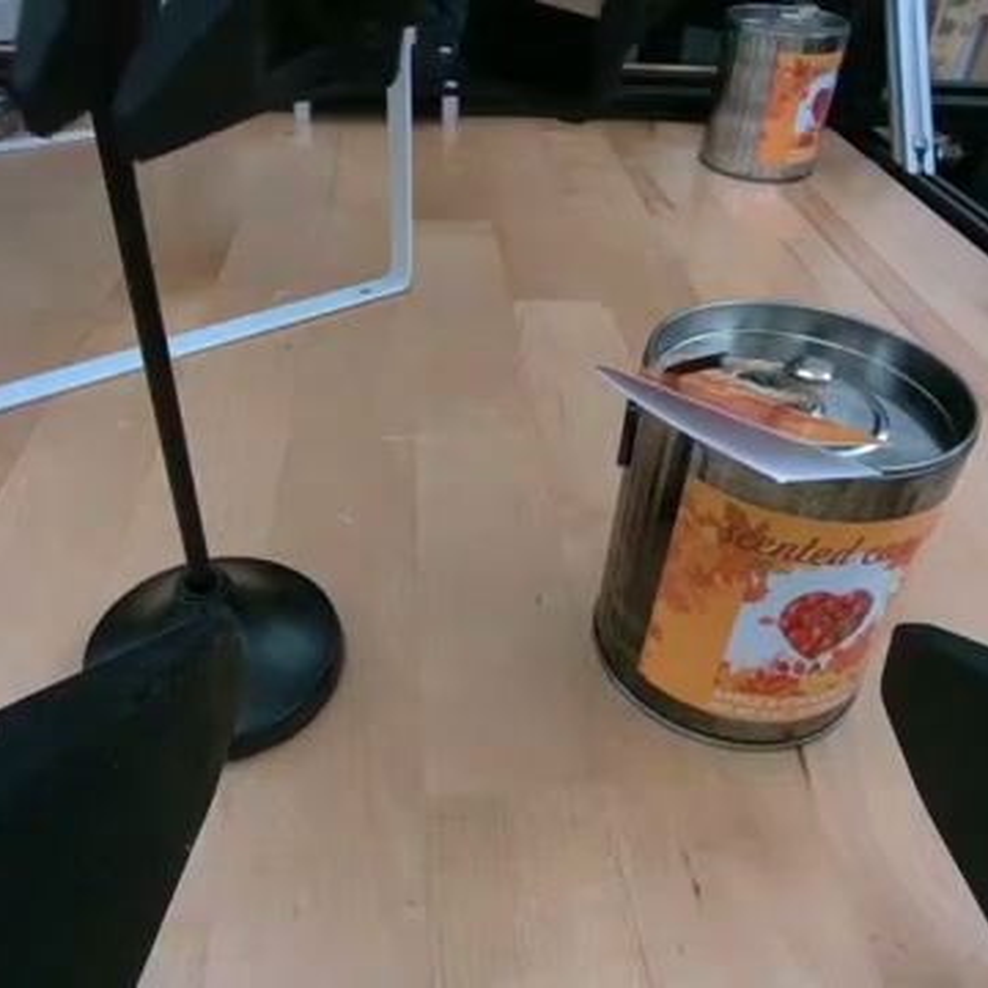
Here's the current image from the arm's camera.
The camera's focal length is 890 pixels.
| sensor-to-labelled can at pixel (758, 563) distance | 193 mm. |
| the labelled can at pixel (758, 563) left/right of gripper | Right. |
